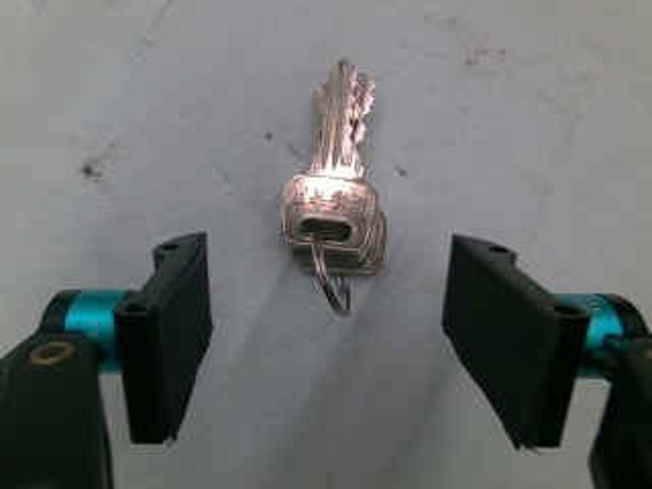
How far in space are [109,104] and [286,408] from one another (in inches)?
3.89

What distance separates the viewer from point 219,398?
0.377ft

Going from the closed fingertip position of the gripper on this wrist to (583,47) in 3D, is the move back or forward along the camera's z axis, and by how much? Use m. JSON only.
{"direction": "forward", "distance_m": 0.020}

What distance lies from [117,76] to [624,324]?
0.441ft

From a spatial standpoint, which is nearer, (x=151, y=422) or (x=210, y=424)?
(x=151, y=422)

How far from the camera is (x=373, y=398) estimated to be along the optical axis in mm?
118

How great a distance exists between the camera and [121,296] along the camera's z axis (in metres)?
0.08

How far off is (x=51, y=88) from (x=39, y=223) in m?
0.04

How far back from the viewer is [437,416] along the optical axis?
11.8cm

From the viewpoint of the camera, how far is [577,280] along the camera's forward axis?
12.5 cm

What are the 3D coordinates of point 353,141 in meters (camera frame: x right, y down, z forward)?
(0.007, -0.028, 0.121)

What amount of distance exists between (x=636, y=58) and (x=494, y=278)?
9.9cm

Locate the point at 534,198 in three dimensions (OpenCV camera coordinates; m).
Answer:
(0.057, -0.013, 0.127)

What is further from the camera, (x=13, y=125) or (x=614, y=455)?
(x=13, y=125)

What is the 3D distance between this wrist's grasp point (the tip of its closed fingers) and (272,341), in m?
0.02

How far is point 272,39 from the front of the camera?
0.419 feet

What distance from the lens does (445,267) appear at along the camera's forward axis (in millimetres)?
123

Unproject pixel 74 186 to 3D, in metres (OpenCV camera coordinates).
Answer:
(-0.071, -0.016, 0.119)

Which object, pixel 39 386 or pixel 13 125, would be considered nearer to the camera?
pixel 39 386

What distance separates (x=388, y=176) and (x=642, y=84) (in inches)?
3.06

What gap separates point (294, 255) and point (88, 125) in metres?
0.07

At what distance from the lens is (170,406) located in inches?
2.75

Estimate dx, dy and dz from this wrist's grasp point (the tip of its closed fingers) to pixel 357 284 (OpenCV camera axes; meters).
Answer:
(0.009, 0.003, 0.007)

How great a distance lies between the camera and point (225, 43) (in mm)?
127

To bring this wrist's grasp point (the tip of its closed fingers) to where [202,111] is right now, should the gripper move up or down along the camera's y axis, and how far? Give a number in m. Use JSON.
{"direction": "up", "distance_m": 0.046}
